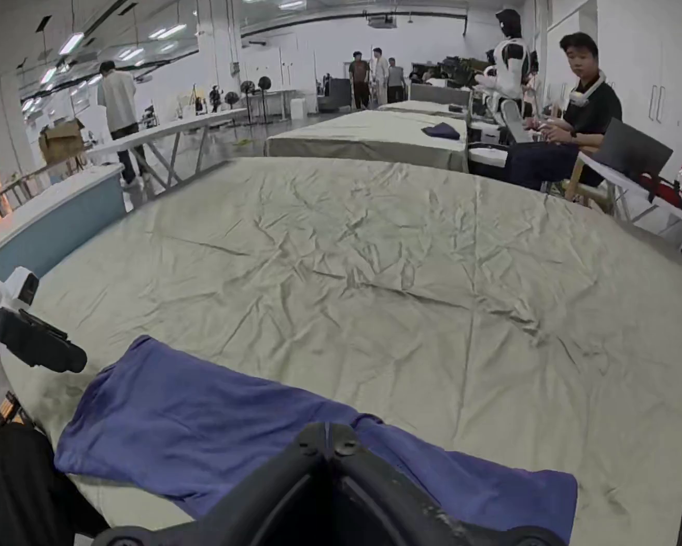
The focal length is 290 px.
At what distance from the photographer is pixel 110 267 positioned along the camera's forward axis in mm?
538

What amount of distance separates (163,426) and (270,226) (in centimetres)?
47.1

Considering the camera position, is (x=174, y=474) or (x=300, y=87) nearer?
(x=174, y=474)

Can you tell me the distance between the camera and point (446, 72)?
17.994ft

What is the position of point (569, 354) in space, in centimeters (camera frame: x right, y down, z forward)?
(33.4, 11.0, 33.3)

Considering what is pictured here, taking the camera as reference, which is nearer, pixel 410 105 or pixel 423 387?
pixel 423 387

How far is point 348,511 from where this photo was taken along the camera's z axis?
6.5 cm

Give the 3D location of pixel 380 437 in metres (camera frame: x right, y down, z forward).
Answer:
(0.040, 0.163, 0.261)

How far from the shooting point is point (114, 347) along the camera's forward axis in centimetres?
35.7

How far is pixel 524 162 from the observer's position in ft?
4.234

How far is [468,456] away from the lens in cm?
23.4

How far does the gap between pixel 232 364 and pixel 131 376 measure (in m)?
0.134

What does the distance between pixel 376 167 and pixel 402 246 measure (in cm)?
51.9

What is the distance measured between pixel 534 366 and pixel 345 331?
0.869ft

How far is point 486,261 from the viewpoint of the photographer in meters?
0.515

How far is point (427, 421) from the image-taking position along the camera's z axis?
28.1cm

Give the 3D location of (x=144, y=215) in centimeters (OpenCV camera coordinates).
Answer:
(-59.0, -18.7, 75.3)

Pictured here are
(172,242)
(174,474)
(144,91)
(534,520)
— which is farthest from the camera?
(144,91)

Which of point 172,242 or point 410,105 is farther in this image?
point 410,105

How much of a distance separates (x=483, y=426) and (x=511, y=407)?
0.047 meters

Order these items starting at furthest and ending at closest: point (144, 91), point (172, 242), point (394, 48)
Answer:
point (144, 91), point (394, 48), point (172, 242)

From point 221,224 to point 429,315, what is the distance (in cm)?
51.0

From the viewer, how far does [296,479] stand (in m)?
0.067
